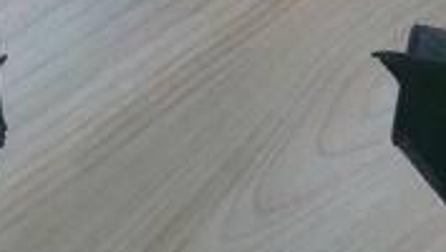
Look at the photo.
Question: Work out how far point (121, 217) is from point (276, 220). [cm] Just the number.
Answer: 5.4

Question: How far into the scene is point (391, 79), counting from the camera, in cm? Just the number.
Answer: 20.9

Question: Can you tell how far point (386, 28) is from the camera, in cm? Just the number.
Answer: 21.1

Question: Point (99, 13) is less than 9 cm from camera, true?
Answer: no

